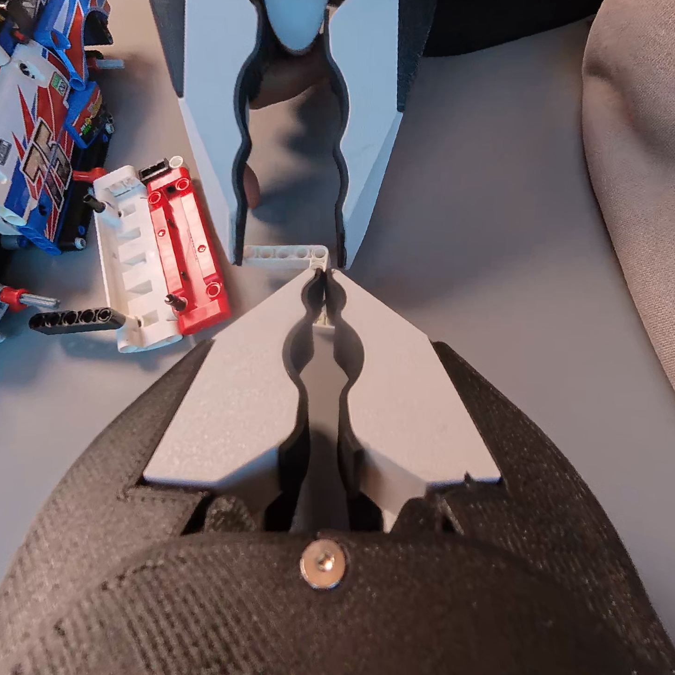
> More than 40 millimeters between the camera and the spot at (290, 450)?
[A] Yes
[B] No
A
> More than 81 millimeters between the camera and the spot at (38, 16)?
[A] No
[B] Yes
B
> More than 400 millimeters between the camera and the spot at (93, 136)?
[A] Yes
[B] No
B
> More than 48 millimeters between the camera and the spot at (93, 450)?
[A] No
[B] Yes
B
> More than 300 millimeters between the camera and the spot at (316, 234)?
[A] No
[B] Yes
A
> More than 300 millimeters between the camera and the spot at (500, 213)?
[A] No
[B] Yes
A
